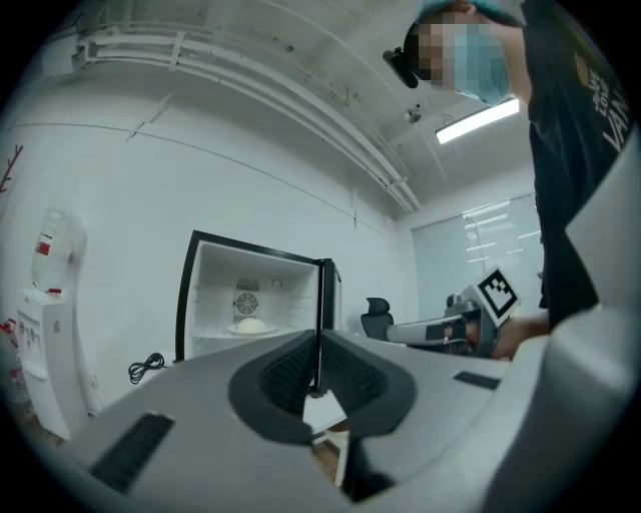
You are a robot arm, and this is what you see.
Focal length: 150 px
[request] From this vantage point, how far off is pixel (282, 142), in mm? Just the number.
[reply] 1437
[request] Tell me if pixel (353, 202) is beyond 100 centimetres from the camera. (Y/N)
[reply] Y.
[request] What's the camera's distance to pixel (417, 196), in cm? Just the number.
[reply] 261.0
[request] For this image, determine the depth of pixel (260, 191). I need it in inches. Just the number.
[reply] 47.0
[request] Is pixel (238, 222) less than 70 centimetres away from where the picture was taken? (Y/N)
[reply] N.
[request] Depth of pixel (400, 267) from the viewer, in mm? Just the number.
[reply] 2649
